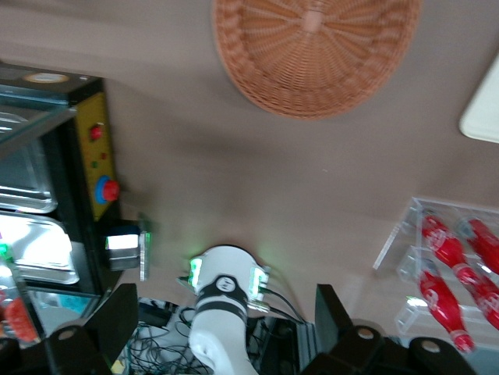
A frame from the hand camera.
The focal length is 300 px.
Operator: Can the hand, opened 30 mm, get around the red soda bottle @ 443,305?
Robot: nope
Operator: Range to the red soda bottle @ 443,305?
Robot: 536 mm
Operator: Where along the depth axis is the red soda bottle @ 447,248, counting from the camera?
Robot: 556 mm
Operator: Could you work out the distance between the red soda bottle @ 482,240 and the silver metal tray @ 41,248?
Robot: 924 mm
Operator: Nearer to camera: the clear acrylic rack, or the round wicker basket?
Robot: the round wicker basket
